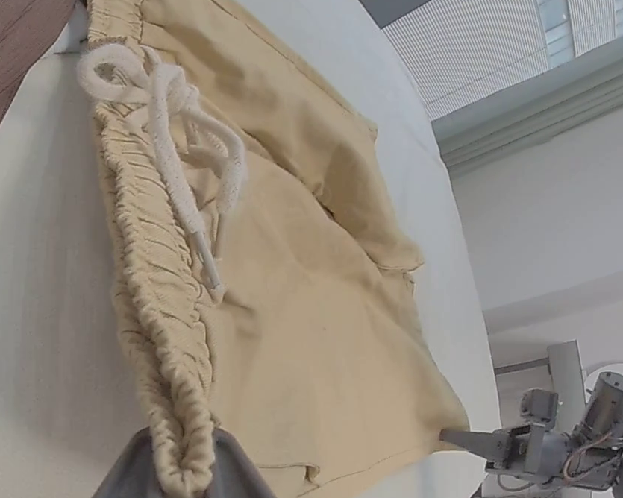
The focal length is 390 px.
The z-distance from the camera to pixel (x=509, y=285) is 2017 mm.
Measured from the camera, pixel (x=137, y=270) is 92 mm away.
Pixel (x=148, y=139) and pixel (x=97, y=408) sit about 112 mm from each other.
distance from pixel (x=509, y=285) to pixel (x=137, y=270) is roughly 2211 mm
The camera is separated from pixel (x=97, y=408) by 137 mm.
The image puts pixel (x=46, y=342) at a depth of 125 mm.
